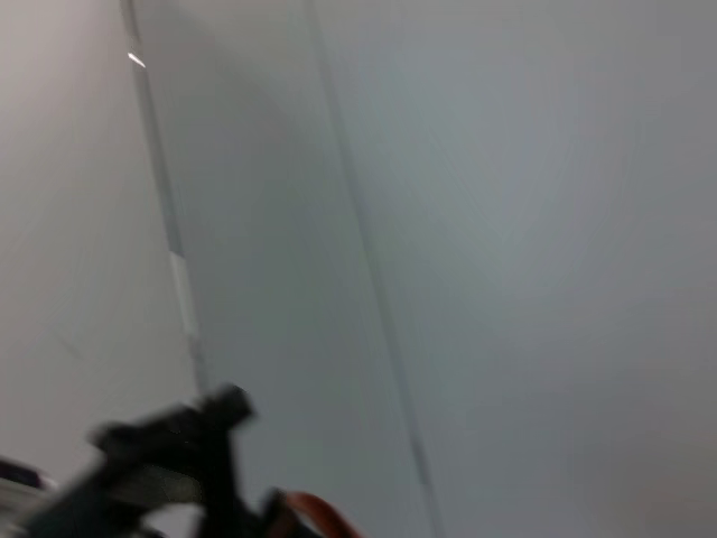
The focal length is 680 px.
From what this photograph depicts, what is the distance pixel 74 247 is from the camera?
0.936m

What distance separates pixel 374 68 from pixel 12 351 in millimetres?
568

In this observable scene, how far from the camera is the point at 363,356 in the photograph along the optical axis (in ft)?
2.401

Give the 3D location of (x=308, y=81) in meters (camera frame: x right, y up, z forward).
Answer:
(-0.065, 0.215, 0.771)

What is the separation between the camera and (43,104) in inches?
37.79

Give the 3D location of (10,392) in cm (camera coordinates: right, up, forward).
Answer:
(-43.6, -15.0, 84.1)

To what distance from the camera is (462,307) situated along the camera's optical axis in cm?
63.1

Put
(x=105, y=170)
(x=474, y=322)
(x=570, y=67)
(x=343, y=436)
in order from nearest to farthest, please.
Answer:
(x=570, y=67) → (x=474, y=322) → (x=343, y=436) → (x=105, y=170)

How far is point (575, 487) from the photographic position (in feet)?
1.832

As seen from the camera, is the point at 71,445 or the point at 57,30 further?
the point at 57,30

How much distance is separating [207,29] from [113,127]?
0.726 feet

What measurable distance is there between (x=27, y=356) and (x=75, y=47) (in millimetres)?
462

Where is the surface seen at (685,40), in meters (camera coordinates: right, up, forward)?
(0.220, 0.159, 0.473)

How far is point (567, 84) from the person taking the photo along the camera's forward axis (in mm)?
539

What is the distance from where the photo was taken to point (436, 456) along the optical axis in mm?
665

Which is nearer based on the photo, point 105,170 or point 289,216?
point 289,216

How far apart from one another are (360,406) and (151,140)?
55.8cm

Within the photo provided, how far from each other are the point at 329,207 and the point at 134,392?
1.328ft

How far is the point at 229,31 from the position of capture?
87.9 centimetres

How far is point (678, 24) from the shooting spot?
0.475 metres

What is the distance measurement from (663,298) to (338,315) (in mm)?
361

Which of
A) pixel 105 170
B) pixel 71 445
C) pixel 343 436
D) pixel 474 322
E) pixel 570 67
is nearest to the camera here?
pixel 570 67
